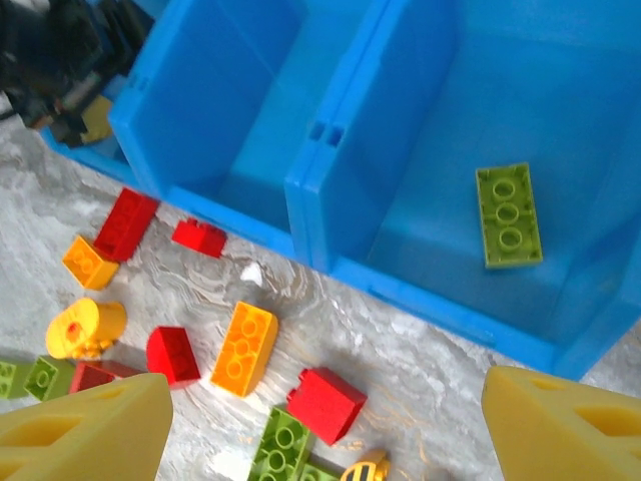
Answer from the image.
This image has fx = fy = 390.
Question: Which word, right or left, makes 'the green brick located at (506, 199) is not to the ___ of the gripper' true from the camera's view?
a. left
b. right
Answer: a

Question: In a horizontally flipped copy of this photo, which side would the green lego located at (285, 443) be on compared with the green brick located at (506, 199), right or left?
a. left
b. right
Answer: b

